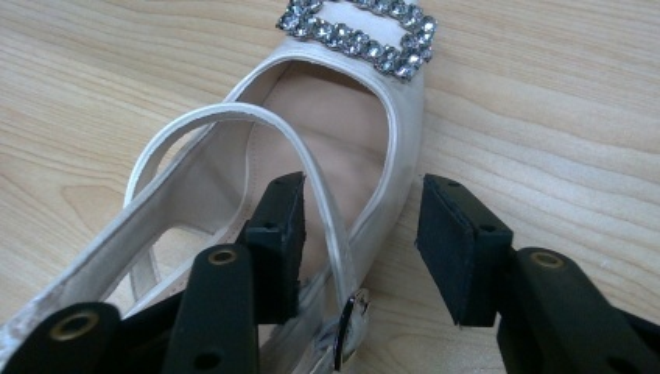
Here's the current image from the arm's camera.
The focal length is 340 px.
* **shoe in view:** Y
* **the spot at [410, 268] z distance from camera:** 14.2cm
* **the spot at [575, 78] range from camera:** 15.5cm
